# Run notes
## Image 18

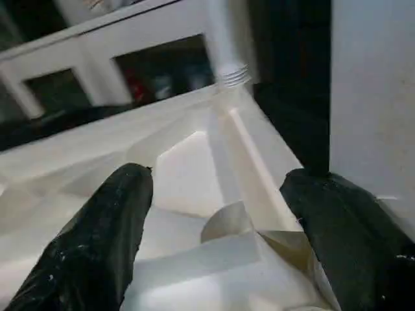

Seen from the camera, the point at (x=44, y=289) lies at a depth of 0.052 m.
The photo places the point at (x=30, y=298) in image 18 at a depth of 0.051 m.
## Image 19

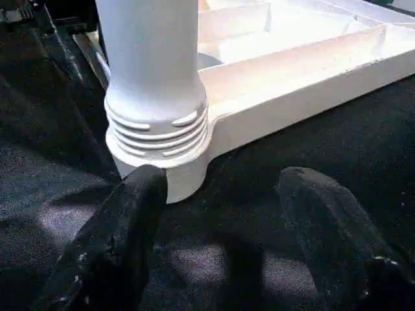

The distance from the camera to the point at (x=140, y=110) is 0.124 m.
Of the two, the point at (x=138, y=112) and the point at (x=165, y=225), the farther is the point at (x=165, y=225).
